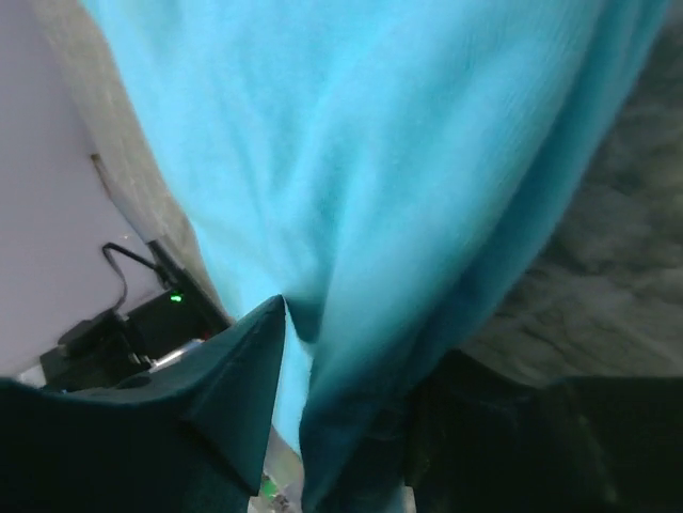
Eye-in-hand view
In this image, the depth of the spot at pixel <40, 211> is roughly 57.9 centimetres.
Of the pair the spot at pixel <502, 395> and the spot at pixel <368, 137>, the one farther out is the spot at pixel <368, 137>.
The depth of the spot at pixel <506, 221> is 7.9 centimetres.
